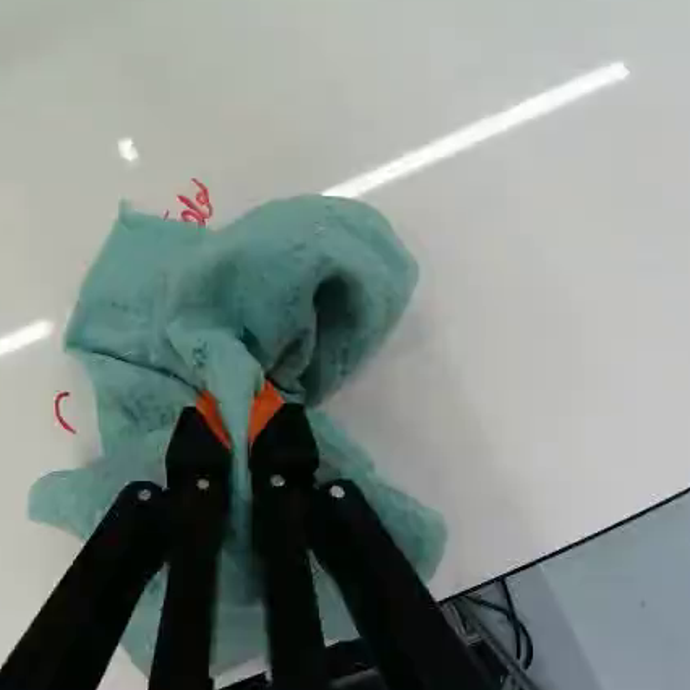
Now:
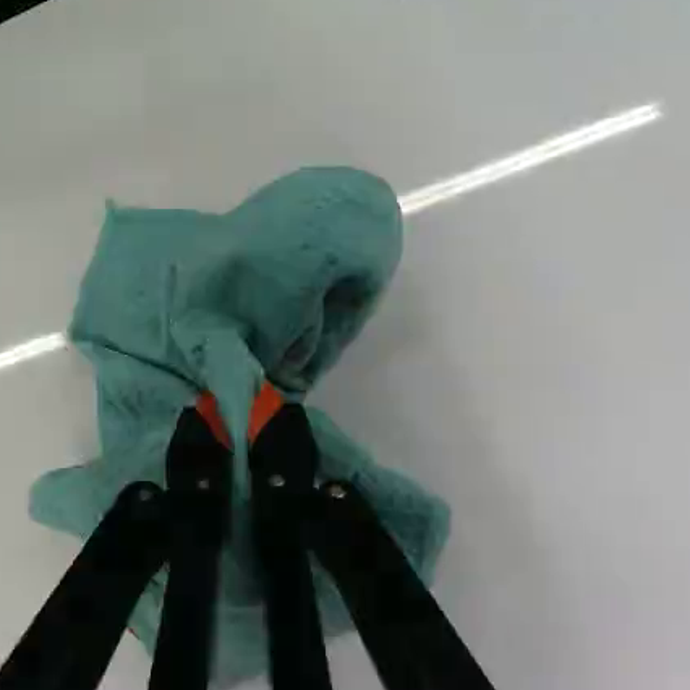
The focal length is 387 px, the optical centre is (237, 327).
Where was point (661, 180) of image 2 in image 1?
[524, 7]
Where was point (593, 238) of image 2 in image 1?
[462, 60]
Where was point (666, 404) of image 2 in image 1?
[526, 188]
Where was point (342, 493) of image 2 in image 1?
on the gripper
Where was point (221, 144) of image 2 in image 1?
[137, 16]
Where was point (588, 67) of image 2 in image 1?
out of view
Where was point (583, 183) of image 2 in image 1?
[454, 16]
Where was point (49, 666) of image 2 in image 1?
on the gripper
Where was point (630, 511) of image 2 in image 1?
[494, 278]
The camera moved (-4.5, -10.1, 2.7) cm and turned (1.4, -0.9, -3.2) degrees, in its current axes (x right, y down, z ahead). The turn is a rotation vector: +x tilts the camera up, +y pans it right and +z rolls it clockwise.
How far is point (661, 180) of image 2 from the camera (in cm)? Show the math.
Match in image 1: (524, 7)
Lens distortion: too large to triangulate
Estimated depth ≈ 20.8 cm
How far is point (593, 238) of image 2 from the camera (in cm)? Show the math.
Match in image 1: (462, 60)
Lens distortion: too large to triangulate
Estimated depth ≈ 20.8 cm
